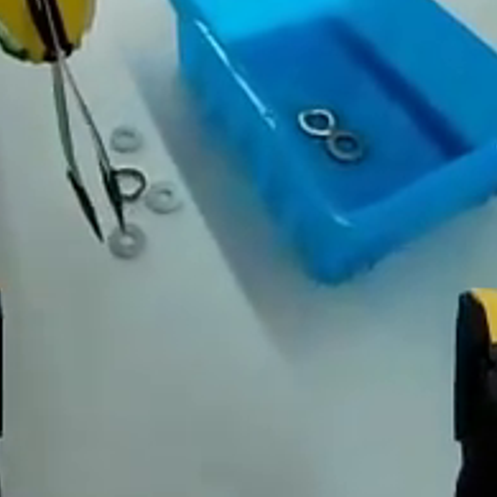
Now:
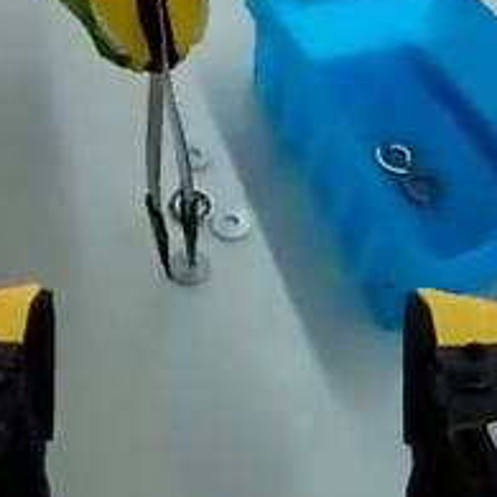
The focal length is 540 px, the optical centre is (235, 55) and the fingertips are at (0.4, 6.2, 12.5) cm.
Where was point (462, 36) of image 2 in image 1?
[379, 3]
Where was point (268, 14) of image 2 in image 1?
out of view
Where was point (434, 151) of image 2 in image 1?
[358, 113]
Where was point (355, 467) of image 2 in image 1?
[307, 421]
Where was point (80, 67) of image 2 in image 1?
[1, 68]
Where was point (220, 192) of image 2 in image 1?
[153, 169]
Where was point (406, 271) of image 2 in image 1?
[330, 225]
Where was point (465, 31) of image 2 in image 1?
out of view
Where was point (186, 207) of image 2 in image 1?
[110, 185]
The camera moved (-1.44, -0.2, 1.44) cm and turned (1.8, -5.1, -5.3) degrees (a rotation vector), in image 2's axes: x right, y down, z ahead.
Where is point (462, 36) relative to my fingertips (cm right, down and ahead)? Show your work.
Match in image 1: (379, 3)
Lens distortion: too large to triangulate
Estimated depth ≈ 27.5 cm
Right of the camera ≈ 12.4 cm
Down from the camera ≈ -1.0 cm
From the fingertips = (right, down, depth) - fingertips = (12.4, -1.0, 27.5) - (0.4, 6.2, 12.5) = (12.0, -7.2, 15.0) cm
Between the fingers? no
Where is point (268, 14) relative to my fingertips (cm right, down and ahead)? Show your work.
Match in image 1: out of view, so can't triangulate
Estimated depth ≈ 23.9 cm
Right of the camera = (x - centre x) × depth / focal length = (268 - 235) × 23.9 / 540 = 1.5 cm
Down from the camera = (y - centre y) × depth / focal length = (14 - 55) × 23.9 / 540 = -1.8 cm
From the fingertips = (right, down, depth) - fingertips = (1.5, -1.8, 23.9) - (0.4, 6.2, 12.5) = (1.1, -8.0, 11.4) cm
Between the fingers? no
